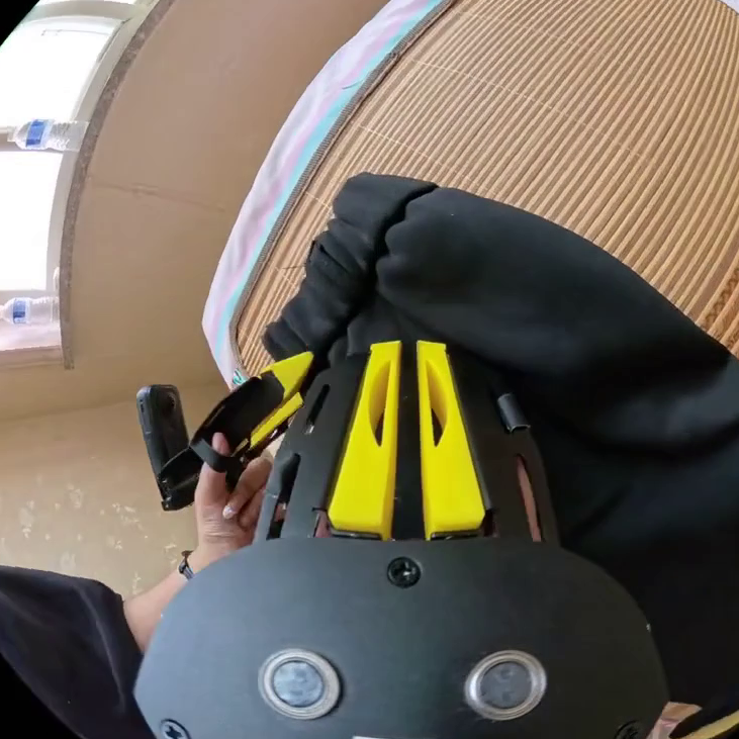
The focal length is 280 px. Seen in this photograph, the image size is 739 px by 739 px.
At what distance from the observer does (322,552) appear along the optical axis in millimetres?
50

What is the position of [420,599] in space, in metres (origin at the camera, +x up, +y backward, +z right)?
(-0.042, -0.041, 0.008)

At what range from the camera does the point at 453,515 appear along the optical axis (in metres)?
0.060

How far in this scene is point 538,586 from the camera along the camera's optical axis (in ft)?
0.126

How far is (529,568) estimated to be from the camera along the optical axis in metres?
0.041

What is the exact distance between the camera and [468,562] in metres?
0.045

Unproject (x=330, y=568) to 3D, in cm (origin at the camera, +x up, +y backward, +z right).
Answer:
(-3.9, -4.8, -0.9)

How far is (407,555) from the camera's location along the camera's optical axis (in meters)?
0.048

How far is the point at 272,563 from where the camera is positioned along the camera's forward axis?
49 mm

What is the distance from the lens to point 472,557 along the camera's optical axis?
4.6 cm

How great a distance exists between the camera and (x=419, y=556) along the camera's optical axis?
0.048 metres
